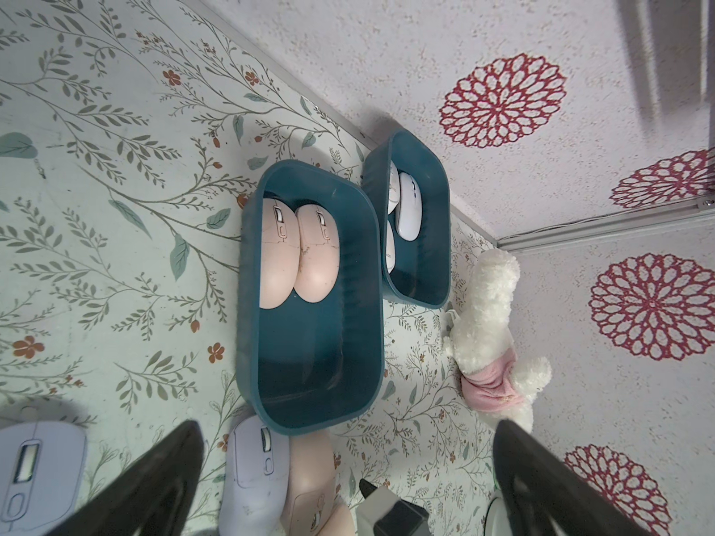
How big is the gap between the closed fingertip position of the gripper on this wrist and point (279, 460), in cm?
23.3

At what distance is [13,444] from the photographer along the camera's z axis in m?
0.18

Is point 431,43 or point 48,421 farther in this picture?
point 431,43

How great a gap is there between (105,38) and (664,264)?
0.96m

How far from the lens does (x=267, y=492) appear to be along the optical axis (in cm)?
26.3

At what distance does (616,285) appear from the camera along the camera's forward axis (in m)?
0.68

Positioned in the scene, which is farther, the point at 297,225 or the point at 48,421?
the point at 297,225

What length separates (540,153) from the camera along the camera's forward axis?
541 mm

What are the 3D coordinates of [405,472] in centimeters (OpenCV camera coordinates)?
(7.0, 28.1, 44.2)

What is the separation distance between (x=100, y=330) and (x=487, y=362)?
50.6 cm

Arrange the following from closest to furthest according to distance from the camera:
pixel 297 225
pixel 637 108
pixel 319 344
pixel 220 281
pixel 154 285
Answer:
pixel 154 285 < pixel 220 281 < pixel 297 225 < pixel 319 344 < pixel 637 108

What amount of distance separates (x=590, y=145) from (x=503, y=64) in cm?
24.4

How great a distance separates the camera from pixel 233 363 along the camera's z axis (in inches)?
11.69

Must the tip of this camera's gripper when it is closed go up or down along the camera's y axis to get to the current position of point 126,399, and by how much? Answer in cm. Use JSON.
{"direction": "down", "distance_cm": 4.7}

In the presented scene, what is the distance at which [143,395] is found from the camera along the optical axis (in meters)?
0.24

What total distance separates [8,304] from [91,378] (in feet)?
0.23

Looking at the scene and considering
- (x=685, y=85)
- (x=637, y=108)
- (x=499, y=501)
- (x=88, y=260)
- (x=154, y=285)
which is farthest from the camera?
(x=499, y=501)

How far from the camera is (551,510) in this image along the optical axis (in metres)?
0.07

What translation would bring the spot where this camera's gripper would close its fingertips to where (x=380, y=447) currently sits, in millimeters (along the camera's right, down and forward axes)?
(33, 183, 319)

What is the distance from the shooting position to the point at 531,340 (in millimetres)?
782

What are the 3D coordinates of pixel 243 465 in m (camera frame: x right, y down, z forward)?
(-0.101, 0.163, 0.264)

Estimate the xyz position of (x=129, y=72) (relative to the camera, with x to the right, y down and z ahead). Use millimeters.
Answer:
(-209, -168, 268)

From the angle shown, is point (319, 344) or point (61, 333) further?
point (319, 344)

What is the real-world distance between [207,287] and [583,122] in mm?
581

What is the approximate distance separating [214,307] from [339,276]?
16.4cm

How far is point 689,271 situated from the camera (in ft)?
1.99

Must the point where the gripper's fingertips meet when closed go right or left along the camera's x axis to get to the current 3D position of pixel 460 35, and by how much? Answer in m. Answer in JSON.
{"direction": "right", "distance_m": 0.127}
